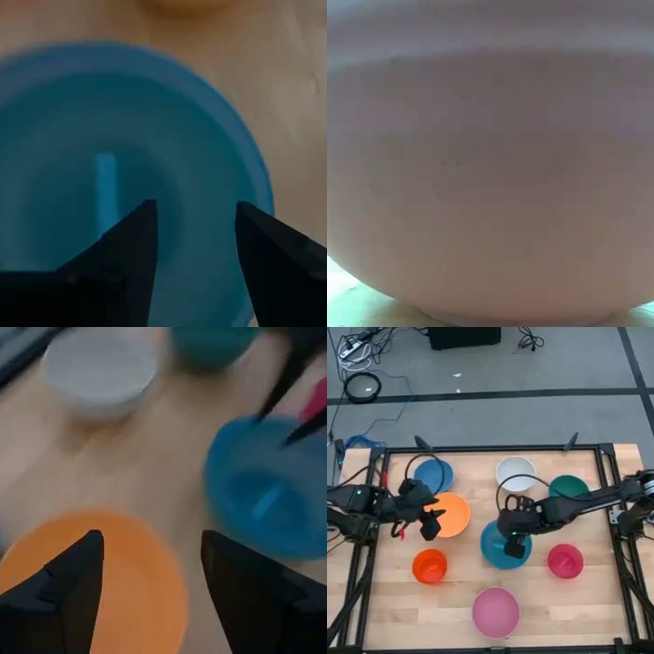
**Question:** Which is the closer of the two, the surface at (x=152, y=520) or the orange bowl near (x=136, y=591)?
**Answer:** The closer one is the orange bowl near (x=136, y=591).

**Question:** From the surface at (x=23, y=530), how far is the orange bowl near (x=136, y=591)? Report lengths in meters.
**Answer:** My estimate is 0.148 m.

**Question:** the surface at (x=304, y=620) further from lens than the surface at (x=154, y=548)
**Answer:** no

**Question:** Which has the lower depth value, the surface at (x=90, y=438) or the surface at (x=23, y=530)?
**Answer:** It's the surface at (x=23, y=530).

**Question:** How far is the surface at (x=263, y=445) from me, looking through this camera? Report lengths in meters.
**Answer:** Depth: 0.353 m.

